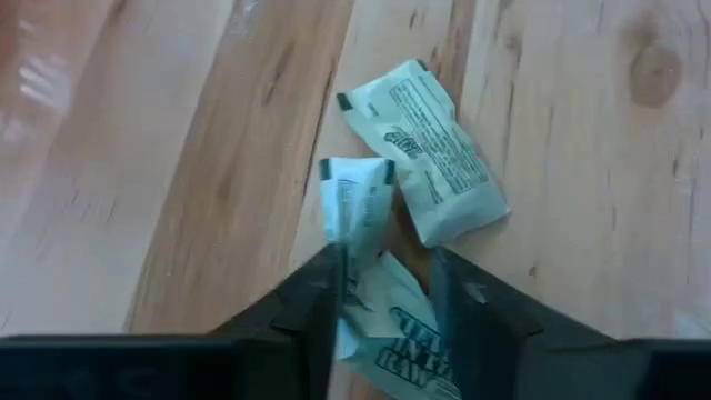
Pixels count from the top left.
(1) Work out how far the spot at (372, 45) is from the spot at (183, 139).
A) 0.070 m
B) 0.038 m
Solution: A
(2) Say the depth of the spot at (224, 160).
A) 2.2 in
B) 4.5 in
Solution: B
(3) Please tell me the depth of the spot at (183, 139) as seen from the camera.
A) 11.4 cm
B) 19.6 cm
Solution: A
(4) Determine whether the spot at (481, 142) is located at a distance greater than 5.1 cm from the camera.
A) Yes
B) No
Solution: A
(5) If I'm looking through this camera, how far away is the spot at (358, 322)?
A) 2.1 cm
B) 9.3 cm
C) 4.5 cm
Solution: B
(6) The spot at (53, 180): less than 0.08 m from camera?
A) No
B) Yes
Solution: A
